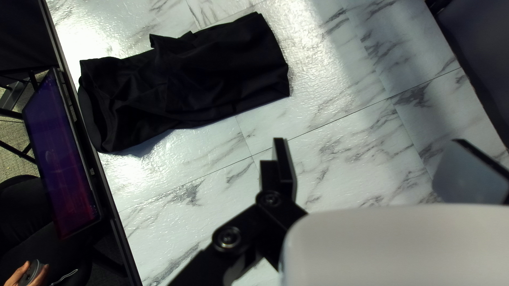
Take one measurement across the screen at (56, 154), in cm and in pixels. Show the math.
Actual size ≈ 33.6 cm
Edges: (37, 90), (80, 229)
Size in pixels = √((80 − 37)² + (229 − 90)²) = 145 px
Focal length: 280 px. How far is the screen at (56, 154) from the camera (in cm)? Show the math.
Depth = focal length × actual size / size in pixels = 280 × 33.6 / 145 = 64.9 cm
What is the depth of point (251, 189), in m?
0.57
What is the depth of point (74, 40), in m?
0.64
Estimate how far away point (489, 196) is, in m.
0.12
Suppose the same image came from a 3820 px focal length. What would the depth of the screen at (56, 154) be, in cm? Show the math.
Depth = focal length × actual size / size in pixels = 3820 × 33.6 / 145 = 885.2 cm
